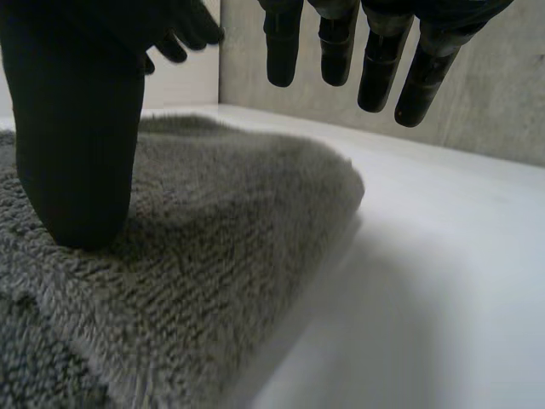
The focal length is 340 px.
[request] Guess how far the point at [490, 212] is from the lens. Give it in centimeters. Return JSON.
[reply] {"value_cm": 35.1}
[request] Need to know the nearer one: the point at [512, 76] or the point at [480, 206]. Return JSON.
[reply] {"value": "point at [480, 206]"}
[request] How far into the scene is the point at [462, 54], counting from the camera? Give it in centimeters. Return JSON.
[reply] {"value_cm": 53.6}
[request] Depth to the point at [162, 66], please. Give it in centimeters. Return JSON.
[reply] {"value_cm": 75.1}
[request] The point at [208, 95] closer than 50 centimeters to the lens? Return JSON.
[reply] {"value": false}
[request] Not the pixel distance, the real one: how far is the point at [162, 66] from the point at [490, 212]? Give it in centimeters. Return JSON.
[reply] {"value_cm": 69.6}
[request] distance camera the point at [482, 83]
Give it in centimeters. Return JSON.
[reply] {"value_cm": 52.8}
